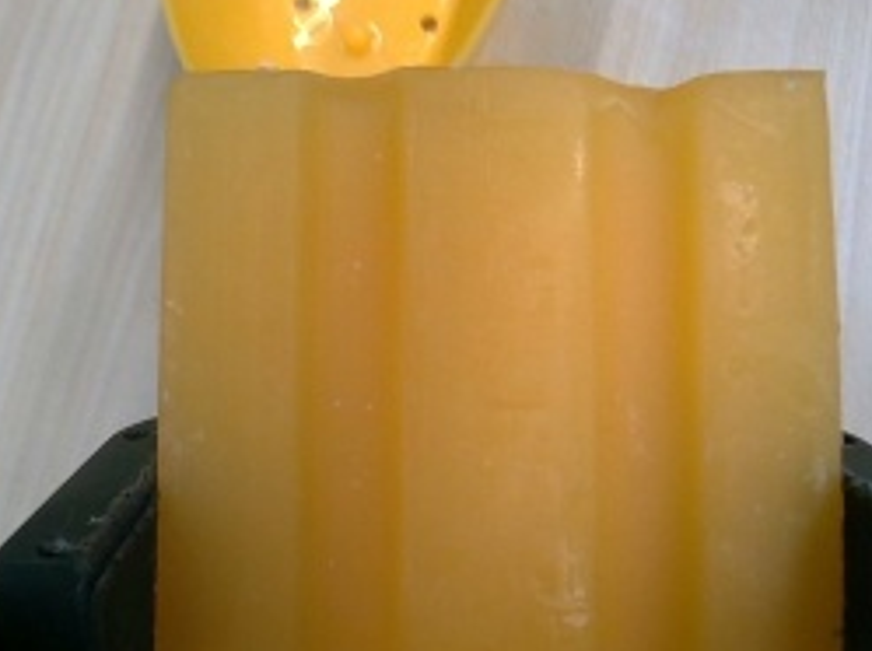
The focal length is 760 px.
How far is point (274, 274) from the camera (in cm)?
7.4
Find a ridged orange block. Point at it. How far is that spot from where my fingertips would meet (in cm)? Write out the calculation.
Where the fingertips would meet: at (474, 460), depth ≈ 11.4 cm
Ridged orange block: at (499, 561), depth ≈ 7.1 cm
Ahead = object depth − fingertip depth = 7.1 − 11.4 = -4.3 cm
Right of the fingertips ≈ -0.1 cm
Down from the fingertips ≈ 0.7 cm
Total distance = √(ahead² + right² + down²) = √((-4.3)² + (-0.1)² + 0.7²) = 4.4 cm
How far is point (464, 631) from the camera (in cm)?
7.1
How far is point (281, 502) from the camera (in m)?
0.073
